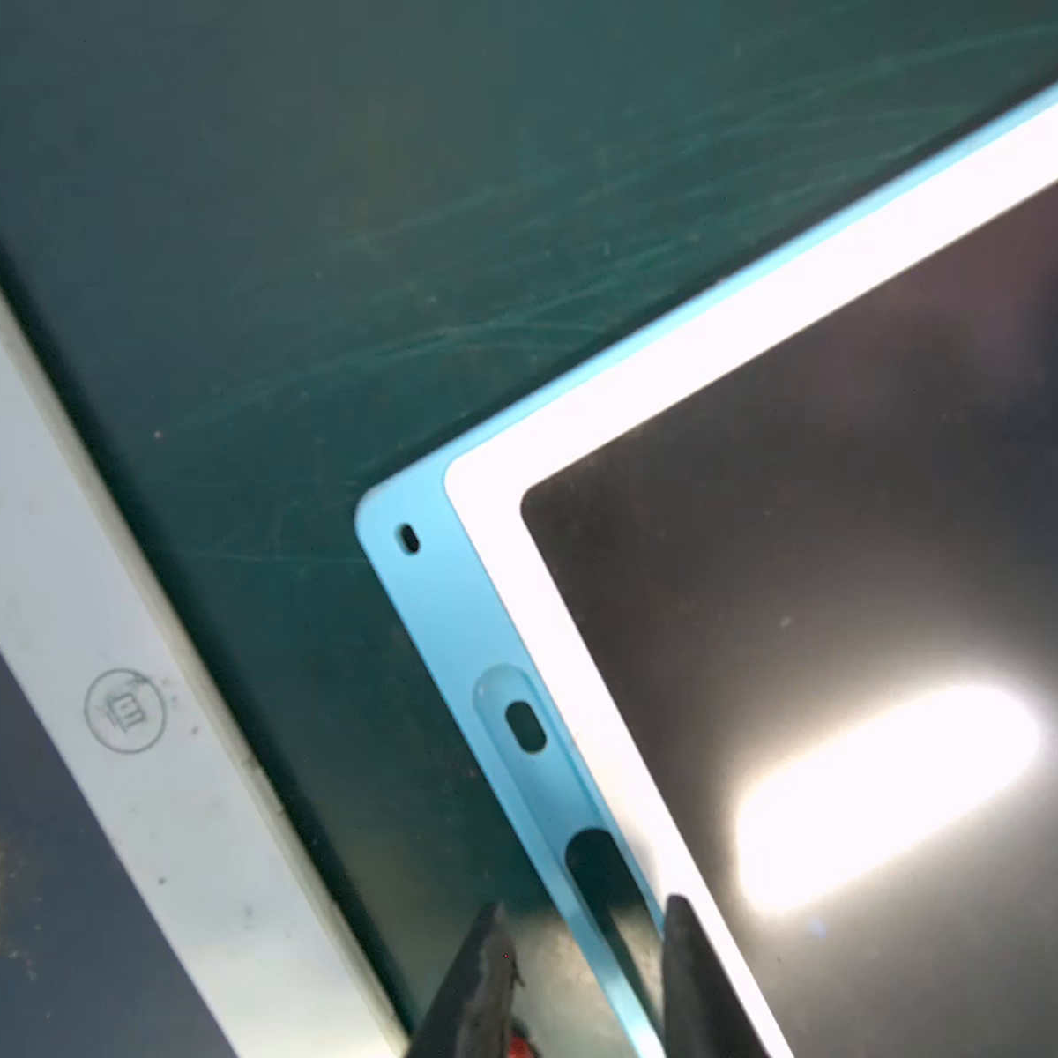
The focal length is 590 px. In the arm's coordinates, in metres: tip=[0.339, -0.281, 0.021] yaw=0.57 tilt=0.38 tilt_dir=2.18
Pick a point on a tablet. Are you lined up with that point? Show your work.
Tablet: pixel (937, 578)
Going straight down, the gripper lands at: (584, 883)
Error right in the picture ~ 0.058 m
Error up in the picture ~ 0.050 m
Picture right, in the arm's axes = (cos(yaw), sin(yaw)) = (cos(0.57), sin(0.57)) = (0.842, 0.540)
Picture up, in the arm's axes = (-sin(yaw), cos(yaw)) = (-0.540, 0.842)
Move = error right * picture right + error up * picture up = 0.058 * (0.842, 0.540) + 0.050 * (-0.540, 0.842) = (0.022, 0.073) m
Goal = tip + move = (0.339, -0.281) + (0.022, 0.073) = (0.361, -0.208) m
Length of the move = sqrt(0.022**2 + 0.073**2) = 0.076 m
Lined up (within 0.02 m)? 0.076 >= 0.02, so no
